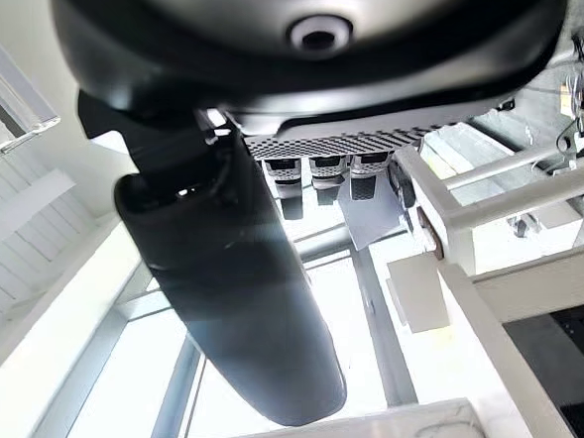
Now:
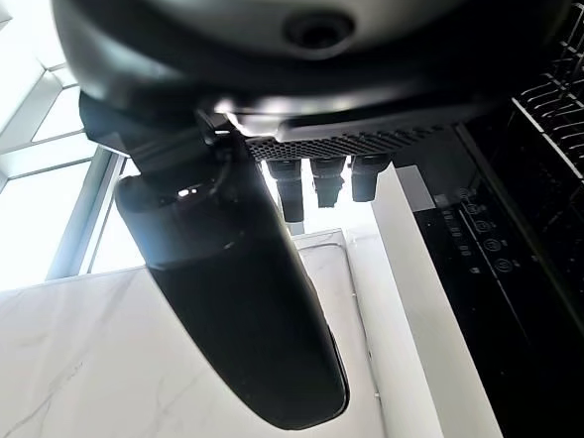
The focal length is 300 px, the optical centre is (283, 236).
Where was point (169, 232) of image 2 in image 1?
moved
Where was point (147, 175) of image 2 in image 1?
on the gripper
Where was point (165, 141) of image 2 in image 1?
on the gripper
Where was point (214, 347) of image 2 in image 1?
on the gripper
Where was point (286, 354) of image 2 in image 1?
on the gripper
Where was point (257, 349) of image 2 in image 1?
moved
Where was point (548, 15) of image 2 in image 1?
on the gripper
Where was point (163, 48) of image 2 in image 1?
on the gripper
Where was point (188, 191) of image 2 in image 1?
moved
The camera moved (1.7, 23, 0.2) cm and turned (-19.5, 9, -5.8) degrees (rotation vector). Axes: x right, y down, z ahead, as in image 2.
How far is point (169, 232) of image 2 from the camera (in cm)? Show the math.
Match in image 1: it moved, so can't triangulate
Depth ≈ 6.3 cm
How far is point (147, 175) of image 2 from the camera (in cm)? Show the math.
Match in image 1: it moves with the camera, so can't triangulate
Depth ≈ 6.2 cm
